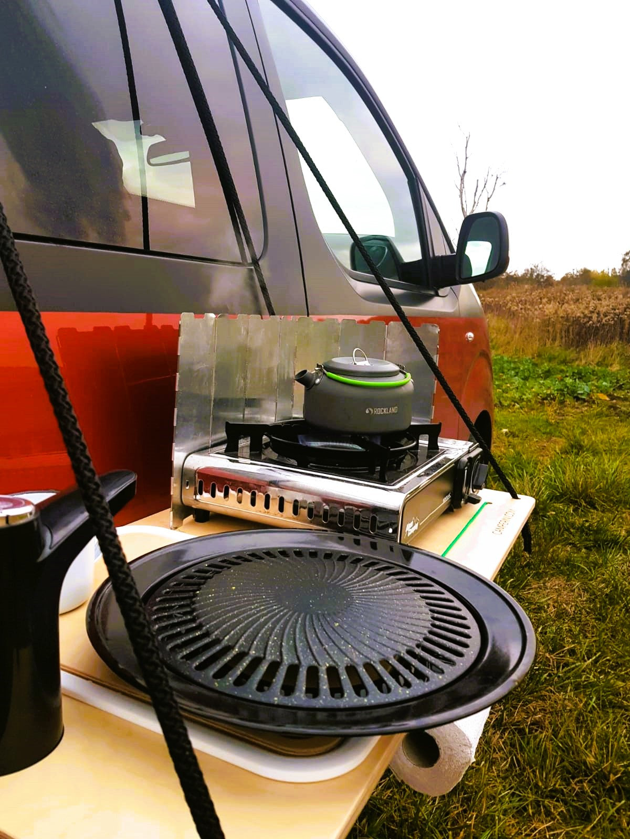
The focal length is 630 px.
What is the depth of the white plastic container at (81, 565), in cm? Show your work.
Edges: (32, 491), (76, 609)
True size: about 15.3 cm
Apparent size = sqrt((76 - 32)^2 + (609 - 491)^2) = 126 px
Depth = focal length * true size / apparent size = 630 * 15.3 / 126 = 76.5 cm
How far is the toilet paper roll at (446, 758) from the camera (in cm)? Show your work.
Edges: (487, 708), (438, 796)
True size: about 10.1 cm
Apparent size = sqrt((487 - 438)^2 + (796 - 708)^2) = 101 px
Depth = focal length * true size / apparent size = 630 * 10.1 / 101 = 63.0 cm
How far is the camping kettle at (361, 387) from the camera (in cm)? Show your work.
Edges: (296, 382), (413, 382)
True size: about 21.5 cm
Apparent size = 413 - 296 = 117 px
Depth = focal length * true size / apparent size = 630 * 21.5 / 117 = 115.8 cm
